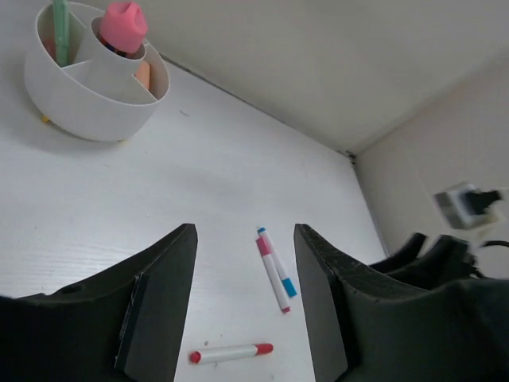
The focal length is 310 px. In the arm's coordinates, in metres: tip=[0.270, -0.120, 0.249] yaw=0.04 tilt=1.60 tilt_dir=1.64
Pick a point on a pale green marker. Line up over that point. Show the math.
Pale green marker: pixel (62, 23)
Going straight down, the gripper lands at: (82, 342)
Offset right in the picture ≈ -0.153 m
Offset up in the picture ≈ 0.278 m
Picture right, in the arm's axes = (cos(yaw), sin(yaw)) = (cos(0.04), sin(0.04)) = (0.999, 0.040)
Picture up, in the arm's axes = (-sin(yaw), cos(yaw)) = (-0.040, 0.999)
Move = offset right × picture right + offset up × picture up = -0.153 × (0.999, 0.040) + 0.278 × (-0.040, 0.999) = (-0.164, 0.272) m
Goal = tip + move = (0.270, -0.120) + (-0.164, 0.272) = (0.106, 0.152) m
Length of the move = √((-0.164)² + 0.272²) = 0.318 m
Lined up already (within 0.02 m)? 0.318 ≥ 0.02, so no
